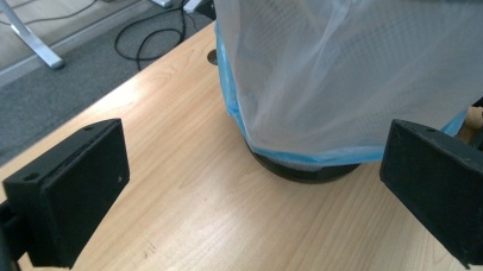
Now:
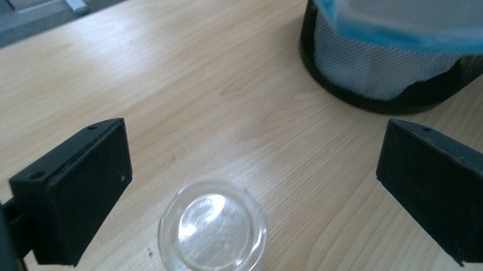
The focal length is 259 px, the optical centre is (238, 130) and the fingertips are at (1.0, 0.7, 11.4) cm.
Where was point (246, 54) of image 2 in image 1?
[199, 143]
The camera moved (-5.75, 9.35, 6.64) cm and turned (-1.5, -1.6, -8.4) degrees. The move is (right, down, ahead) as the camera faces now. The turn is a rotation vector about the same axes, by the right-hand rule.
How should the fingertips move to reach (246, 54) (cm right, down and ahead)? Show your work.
Same point in image 1: (199, 143)
Lens distortion: small
Without the rotation = (199, 143) rotated by (1.5, 1.6, 8.4) degrees = (205, 131)
Shift in y = 131 - 54 = 77 px
Pixels from centre = 131 - 130 = 1 px
Depth = (focal length * move down - pixels from centre * move ahead) / shift = (259 * 9.35 - 1 * 6.64) / 77 = (2421.65 - 6.64) / 77 = 2415.01 / 77 = 31.4 cm
Right of the camera ≈ 1.1 cm
Down from the camera ≈ -9.3 cm
Offset = (right, down, depth) - fingertips = (1.1, -9.3, 31.4) - (1.0, 0.7, 11.4) = (0.1, -10.0, 20.0) cm
Between the fingers? no
